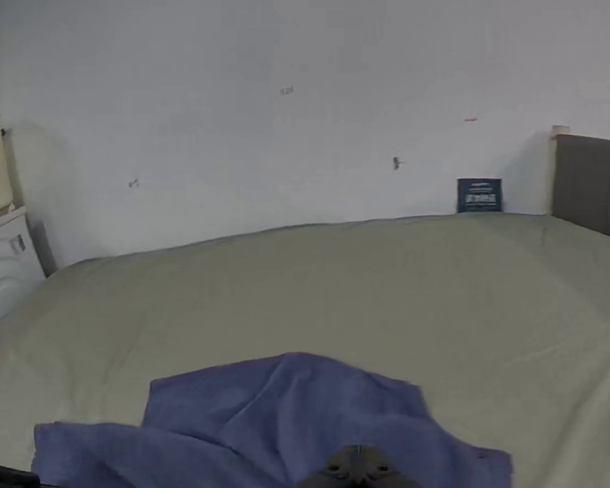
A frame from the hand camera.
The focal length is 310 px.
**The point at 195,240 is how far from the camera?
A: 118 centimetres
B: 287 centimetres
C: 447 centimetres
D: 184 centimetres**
A

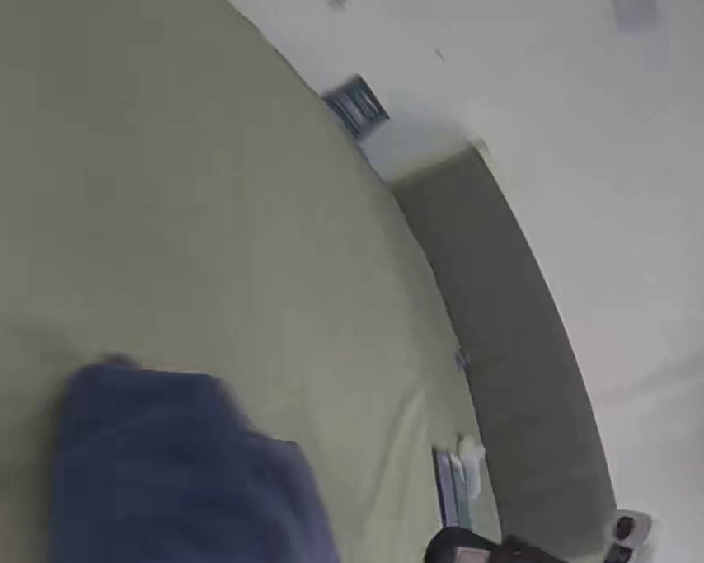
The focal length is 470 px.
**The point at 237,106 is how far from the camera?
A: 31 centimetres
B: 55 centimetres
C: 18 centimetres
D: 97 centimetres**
B

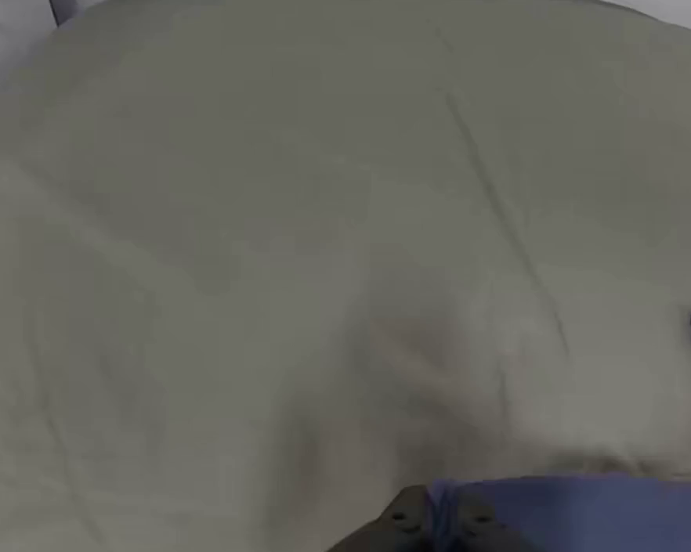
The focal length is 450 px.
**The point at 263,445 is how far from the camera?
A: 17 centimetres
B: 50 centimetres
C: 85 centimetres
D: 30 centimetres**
A

